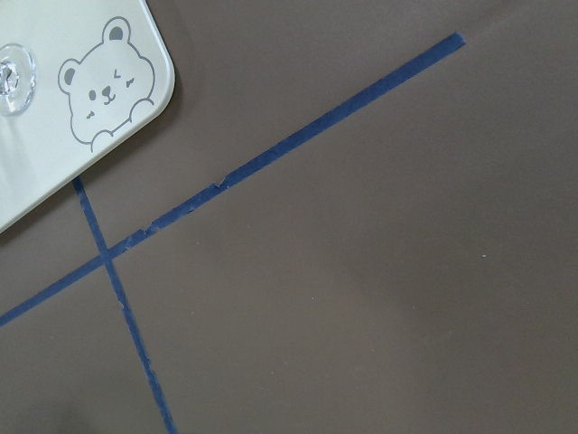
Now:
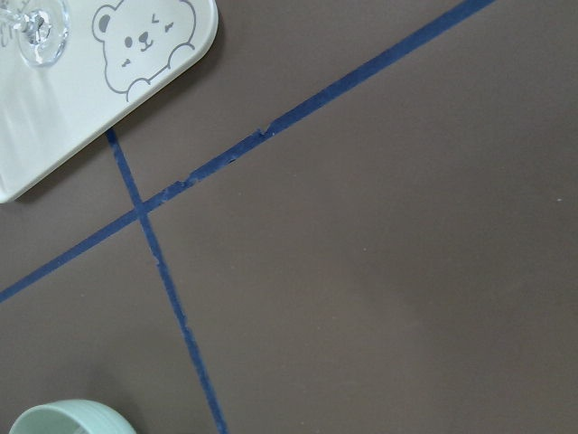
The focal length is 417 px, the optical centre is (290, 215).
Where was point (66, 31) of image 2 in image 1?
[33, 81]
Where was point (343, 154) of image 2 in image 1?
[292, 207]
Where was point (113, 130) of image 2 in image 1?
[79, 179]
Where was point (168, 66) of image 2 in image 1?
[130, 119]
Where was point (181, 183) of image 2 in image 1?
[144, 231]
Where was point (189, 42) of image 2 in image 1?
[148, 98]
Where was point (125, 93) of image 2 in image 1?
[90, 144]
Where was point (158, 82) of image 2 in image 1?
[121, 135]
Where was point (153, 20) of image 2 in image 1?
[115, 75]
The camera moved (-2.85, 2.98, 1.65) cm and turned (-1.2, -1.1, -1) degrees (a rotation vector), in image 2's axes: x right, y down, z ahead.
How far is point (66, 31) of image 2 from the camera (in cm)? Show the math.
Match in image 1: (33, 81)
Lens distortion: small
Corrected for the turn = (33, 81) rotated by (1.2, 1.1, 1) degrees = (45, 69)
Disparity in y = 69 − 31 = 38 px
Pixels from centre = 69 − 215 = -146 px
Depth = (focal length × move down − pixels from centre × move ahead) / disparity = (417 × 2.98 − (-146) × 1.65) / 38 = (1242.66 − (-240.9)) / 38 = 1483.56 / 38 = 39.0 cm
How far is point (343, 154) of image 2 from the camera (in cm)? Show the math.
Match in image 1: (292, 207)
Lens distortion: small
Corrected for the turn = (292, 207) rotated by (1.2, 1.1, 1) degrees = (300, 198)
Disparity in y = 198 − 154 = 44 px
Pixels from centre = 198 − 215 = -17 px
Depth = (focal length × move down − pixels from centre × move ahead) / disparity = (417 × 2.98 − (-17) × 1.65) / 44 = (1242.66 − (-28.05)) / 44 = 1270.71 / 44 = 28.9 cm
